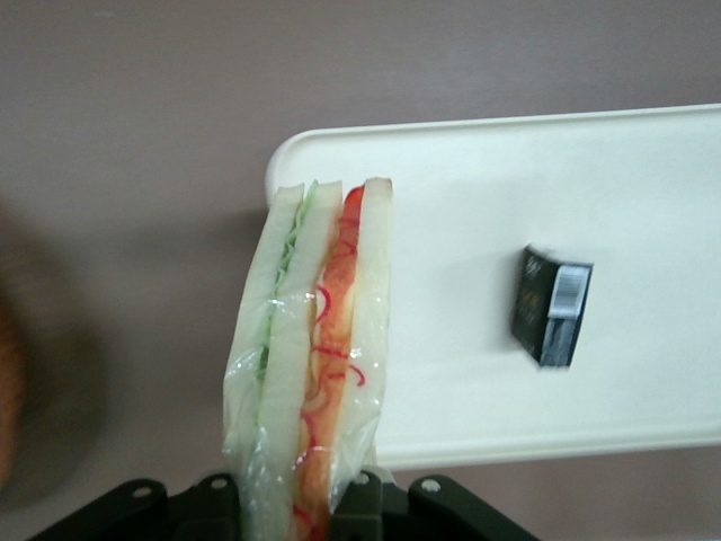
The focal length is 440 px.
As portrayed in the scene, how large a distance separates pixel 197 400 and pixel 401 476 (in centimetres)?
18.0

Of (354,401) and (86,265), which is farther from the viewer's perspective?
(86,265)

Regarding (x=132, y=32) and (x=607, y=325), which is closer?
(x=132, y=32)

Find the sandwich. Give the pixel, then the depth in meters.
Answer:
(317,361), 0.123 meters

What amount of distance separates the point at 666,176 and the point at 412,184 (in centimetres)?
18.2

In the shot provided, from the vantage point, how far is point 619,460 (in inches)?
14.66

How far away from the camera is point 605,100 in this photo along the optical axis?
29.7 cm

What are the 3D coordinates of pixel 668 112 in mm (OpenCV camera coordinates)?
(210, -113, 300)

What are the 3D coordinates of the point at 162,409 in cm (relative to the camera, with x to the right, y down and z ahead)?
(-16.1, 10.7, 34.9)

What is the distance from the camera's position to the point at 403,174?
30.5cm

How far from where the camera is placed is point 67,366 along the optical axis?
0.337 metres

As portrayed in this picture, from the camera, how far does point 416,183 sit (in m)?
0.307

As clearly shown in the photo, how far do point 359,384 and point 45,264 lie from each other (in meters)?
0.306

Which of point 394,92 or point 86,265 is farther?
point 86,265

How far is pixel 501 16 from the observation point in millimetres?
282

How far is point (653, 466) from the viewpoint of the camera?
37.5 centimetres

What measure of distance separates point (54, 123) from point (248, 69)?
0.448 feet

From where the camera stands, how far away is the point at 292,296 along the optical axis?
0.135m
